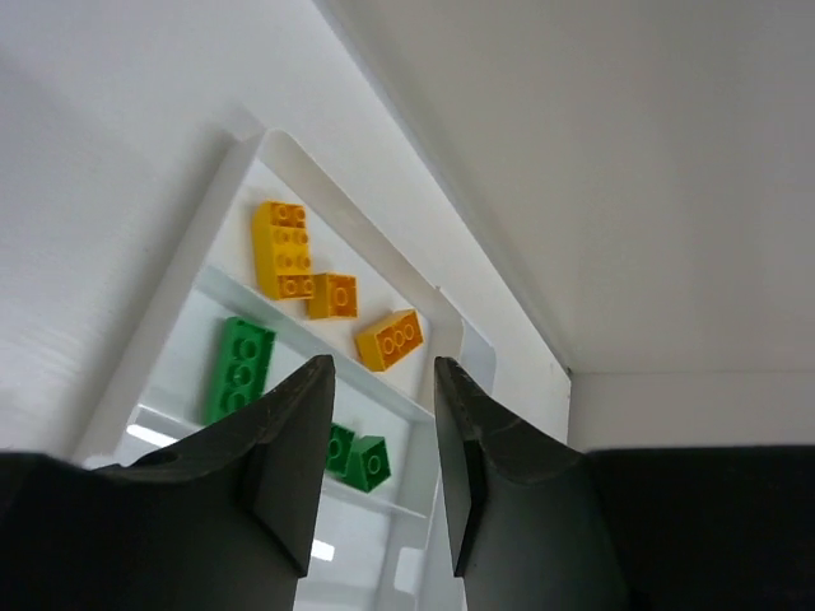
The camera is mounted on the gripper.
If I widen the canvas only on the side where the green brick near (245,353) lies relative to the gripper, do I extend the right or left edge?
left
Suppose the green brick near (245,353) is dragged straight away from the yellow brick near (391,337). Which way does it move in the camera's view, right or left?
left
